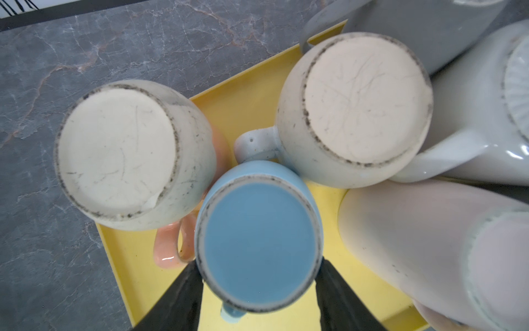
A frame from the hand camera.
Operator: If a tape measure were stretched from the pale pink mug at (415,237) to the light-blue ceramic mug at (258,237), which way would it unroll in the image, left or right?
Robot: left
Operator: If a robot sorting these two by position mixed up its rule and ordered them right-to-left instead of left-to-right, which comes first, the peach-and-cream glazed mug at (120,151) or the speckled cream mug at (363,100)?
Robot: the speckled cream mug
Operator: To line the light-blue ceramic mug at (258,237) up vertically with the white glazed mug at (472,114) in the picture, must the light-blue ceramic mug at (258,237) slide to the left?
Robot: no
